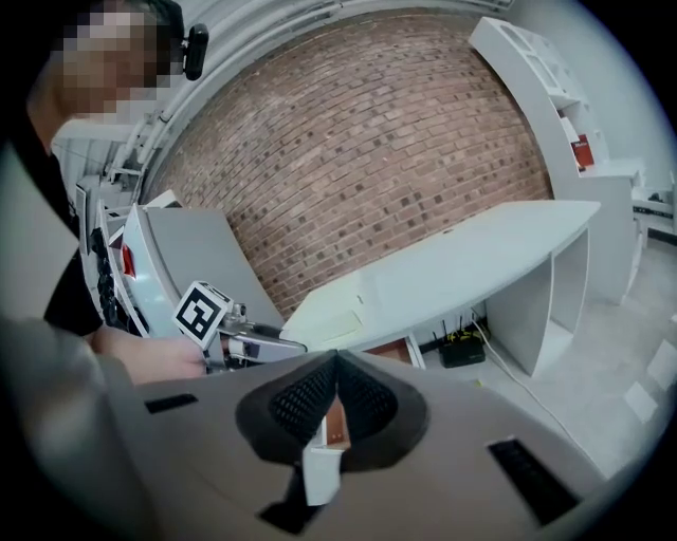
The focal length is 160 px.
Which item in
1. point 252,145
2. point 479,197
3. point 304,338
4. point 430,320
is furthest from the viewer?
point 252,145

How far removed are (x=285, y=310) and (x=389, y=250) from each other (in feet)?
2.601

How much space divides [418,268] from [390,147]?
0.654 m

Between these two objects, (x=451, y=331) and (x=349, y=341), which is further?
(x=451, y=331)

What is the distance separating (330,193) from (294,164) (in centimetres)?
27.4

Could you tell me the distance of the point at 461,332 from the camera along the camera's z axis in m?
0.850

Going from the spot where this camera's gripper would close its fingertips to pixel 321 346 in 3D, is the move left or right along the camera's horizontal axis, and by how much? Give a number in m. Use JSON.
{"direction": "left", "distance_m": 0.046}

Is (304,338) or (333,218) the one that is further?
(333,218)

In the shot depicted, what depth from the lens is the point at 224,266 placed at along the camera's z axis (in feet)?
2.376

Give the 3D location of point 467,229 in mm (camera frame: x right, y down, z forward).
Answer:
(568, -192, 603)

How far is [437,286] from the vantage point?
14.56 inches

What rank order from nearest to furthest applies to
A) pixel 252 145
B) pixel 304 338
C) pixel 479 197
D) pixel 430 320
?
1. pixel 430 320
2. pixel 304 338
3. pixel 479 197
4. pixel 252 145

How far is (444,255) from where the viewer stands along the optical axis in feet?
1.674

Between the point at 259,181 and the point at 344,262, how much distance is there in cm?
71.0

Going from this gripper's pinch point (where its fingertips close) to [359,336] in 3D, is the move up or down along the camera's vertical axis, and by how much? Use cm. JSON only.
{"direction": "down", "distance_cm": 9.2}

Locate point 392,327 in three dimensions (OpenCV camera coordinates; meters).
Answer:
(0.107, 0.117, 0.318)

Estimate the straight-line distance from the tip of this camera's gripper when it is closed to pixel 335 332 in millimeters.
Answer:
272

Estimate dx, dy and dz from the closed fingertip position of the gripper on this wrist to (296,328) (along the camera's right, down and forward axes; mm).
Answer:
(-113, 96, 293)

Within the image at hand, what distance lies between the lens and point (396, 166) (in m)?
0.708

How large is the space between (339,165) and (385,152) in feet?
0.826

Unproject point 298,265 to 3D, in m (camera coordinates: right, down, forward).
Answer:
(-0.263, -0.038, 0.945)

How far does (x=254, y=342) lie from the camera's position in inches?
7.39

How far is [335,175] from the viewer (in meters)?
0.763

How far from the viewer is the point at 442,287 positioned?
35.4 cm

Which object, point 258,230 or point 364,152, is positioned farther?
point 258,230

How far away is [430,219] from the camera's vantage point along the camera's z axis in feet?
2.514

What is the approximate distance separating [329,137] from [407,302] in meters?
0.888
